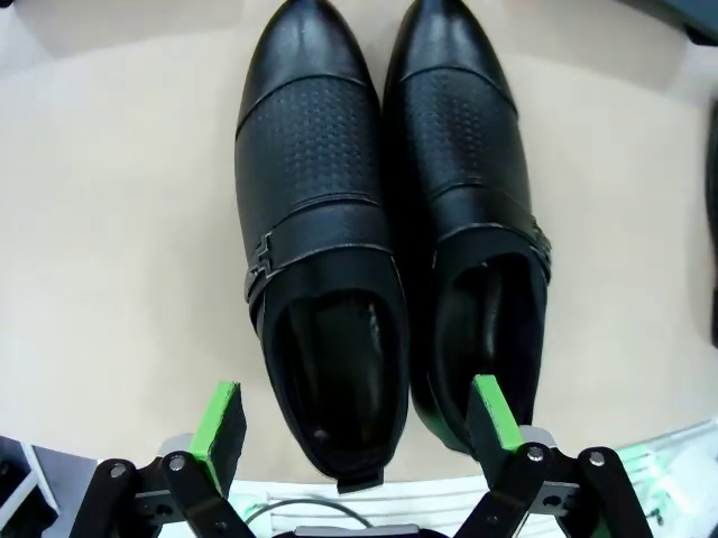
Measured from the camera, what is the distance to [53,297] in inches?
9.76

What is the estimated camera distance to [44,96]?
0.723 feet

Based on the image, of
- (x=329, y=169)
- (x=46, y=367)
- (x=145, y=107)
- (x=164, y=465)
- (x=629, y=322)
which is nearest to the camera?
(x=164, y=465)

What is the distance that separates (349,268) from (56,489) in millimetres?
2172

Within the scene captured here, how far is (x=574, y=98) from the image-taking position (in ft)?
0.837

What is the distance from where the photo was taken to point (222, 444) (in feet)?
0.354

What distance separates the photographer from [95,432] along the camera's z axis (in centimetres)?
26.8

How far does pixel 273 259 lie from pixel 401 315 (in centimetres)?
6.1

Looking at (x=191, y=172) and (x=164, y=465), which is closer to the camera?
(x=164, y=465)

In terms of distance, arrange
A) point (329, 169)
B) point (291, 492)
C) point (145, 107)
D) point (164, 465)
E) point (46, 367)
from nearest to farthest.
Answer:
point (164, 465) → point (329, 169) → point (145, 107) → point (46, 367) → point (291, 492)

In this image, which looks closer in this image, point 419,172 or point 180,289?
point 419,172

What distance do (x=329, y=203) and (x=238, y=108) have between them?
0.118 metres

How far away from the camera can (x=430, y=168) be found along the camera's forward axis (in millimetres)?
193

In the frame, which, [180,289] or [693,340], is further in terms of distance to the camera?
[693,340]

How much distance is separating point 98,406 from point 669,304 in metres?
0.494

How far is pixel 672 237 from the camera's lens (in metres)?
0.281

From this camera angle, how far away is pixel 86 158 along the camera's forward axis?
234 mm

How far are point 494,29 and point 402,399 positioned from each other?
9.95 inches

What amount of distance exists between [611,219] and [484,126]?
15.5 cm

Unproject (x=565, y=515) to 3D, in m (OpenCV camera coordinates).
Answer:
(0.057, 0.066, 0.088)

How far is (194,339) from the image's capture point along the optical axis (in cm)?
26.3

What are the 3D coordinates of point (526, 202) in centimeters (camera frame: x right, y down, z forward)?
(9.1, -3.9, 20.5)

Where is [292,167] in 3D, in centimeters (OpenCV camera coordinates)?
(-3.1, -5.1, 18.7)
